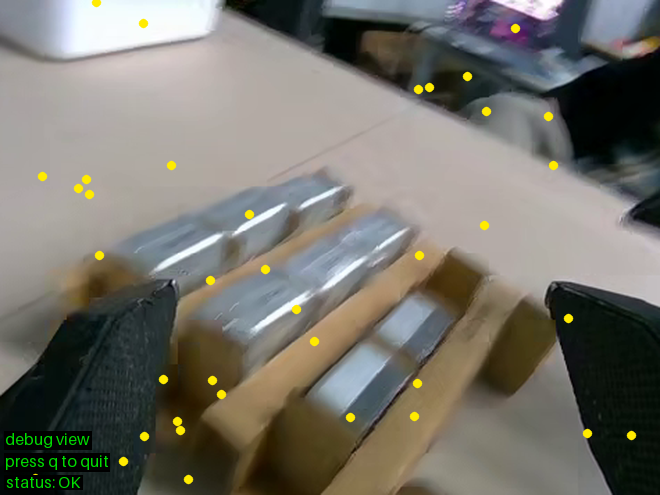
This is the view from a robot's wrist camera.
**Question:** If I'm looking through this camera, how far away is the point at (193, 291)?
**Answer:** Its depth is about 0.214 metres.

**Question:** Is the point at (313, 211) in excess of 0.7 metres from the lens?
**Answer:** no

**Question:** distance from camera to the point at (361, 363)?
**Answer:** Around 0.196 metres.

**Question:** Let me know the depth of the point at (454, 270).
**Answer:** Close to 0.289 metres.

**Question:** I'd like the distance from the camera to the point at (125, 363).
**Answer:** Somewhere near 0.075 metres.

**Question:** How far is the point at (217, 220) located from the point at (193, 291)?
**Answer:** 0.038 metres

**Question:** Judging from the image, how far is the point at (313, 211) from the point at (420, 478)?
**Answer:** Somewhere around 0.136 metres.

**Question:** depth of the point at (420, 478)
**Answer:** The point at (420, 478) sits about 0.220 metres away.

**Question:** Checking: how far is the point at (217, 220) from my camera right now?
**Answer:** Around 0.237 metres.

